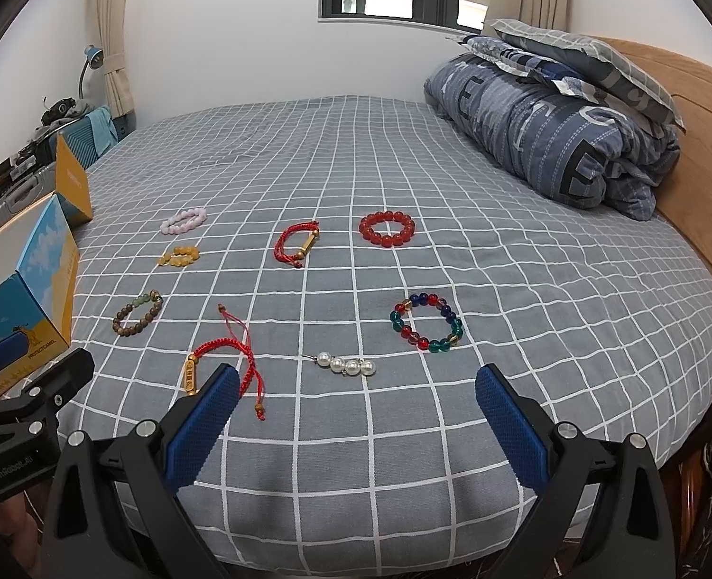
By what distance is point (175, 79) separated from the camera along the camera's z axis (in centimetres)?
88.9

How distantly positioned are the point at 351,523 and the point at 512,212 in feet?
1.514

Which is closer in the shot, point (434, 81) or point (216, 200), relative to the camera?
point (216, 200)

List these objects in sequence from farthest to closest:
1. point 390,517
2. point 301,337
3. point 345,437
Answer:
point 301,337, point 345,437, point 390,517

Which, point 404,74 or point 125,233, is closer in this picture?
point 125,233

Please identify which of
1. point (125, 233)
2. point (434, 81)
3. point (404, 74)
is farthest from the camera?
point (404, 74)

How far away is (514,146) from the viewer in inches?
21.73

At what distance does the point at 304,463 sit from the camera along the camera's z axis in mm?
161

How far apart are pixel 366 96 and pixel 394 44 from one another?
0.275 m

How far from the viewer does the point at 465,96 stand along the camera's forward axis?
27.79 inches

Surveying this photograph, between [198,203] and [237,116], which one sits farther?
[237,116]

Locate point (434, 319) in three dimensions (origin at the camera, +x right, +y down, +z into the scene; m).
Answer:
(0.072, 0.028, 0.262)

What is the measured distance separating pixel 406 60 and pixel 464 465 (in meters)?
1.328

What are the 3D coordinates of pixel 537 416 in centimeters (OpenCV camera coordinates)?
(5.6, 4.0, 7.2)

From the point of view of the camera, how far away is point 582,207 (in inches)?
18.64

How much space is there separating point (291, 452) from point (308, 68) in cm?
130.1

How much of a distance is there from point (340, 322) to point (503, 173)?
63.4 centimetres

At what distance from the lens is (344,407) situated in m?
0.193

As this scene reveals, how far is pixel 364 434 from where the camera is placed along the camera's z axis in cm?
17.8

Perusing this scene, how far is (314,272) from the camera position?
0.305 meters

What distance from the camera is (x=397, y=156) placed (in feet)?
2.159

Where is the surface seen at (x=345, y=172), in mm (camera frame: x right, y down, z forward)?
(-21, -234, 555)

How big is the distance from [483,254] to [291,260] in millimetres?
229
